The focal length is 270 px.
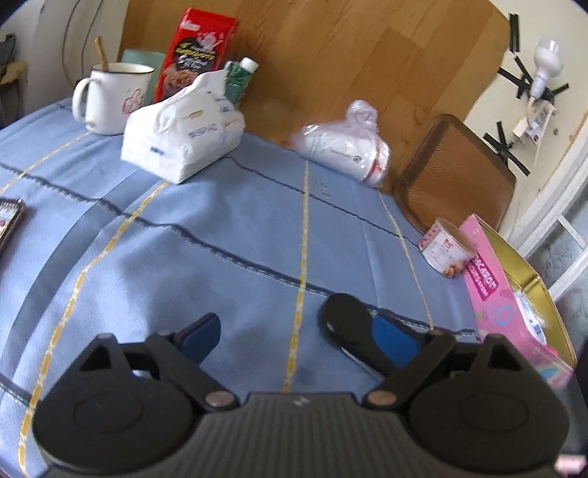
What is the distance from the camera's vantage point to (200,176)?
10.81 inches

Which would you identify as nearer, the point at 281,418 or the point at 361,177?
the point at 281,418

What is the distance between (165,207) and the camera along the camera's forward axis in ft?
0.712

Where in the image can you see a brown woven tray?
[456, 173]

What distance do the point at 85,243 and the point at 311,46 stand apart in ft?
1.607

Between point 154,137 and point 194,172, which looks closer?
point 154,137

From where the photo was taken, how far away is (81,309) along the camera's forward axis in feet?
0.404

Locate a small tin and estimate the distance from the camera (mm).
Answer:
(447, 252), 353 mm

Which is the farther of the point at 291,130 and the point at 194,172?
the point at 291,130

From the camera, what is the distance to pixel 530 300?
48.9 cm

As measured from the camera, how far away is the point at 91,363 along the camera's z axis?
6.6cm

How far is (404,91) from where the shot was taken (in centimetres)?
46.2

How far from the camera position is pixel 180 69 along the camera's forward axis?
0.316 m

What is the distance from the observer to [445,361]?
0.076 metres

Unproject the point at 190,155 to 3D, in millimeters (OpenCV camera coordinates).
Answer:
(-104, -92, 233)

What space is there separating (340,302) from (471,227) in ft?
1.200

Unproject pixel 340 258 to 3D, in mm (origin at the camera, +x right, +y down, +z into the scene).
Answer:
(41, 6, 281)

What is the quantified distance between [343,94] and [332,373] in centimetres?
50.0

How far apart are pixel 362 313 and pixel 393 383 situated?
0.500 ft

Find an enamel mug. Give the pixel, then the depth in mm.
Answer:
(110, 97), 225 mm

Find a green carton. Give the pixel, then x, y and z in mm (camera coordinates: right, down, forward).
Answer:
(239, 81), at (-95, -263, 354)

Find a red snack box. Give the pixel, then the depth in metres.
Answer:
(197, 53), 0.306 metres

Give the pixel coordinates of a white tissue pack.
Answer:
[184, 138]
